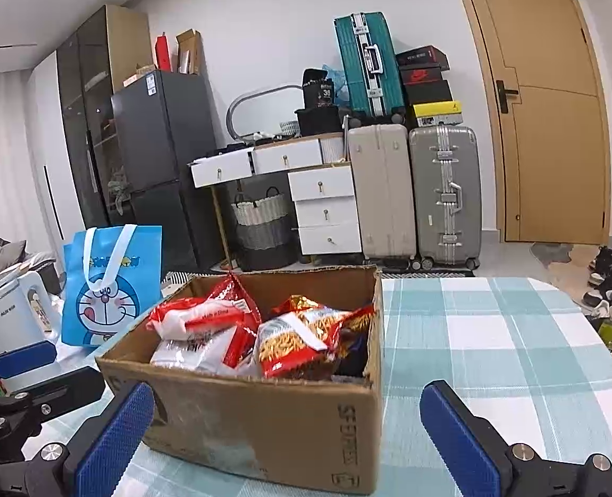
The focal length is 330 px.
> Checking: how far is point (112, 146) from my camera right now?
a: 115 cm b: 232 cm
b
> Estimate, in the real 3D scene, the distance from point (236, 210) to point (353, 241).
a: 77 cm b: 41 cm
a
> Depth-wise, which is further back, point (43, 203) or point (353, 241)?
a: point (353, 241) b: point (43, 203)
b
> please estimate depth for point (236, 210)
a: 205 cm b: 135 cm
a
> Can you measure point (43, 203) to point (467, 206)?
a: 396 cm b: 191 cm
a
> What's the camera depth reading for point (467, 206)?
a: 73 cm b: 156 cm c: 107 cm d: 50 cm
b
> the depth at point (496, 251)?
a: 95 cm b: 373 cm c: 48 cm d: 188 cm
d
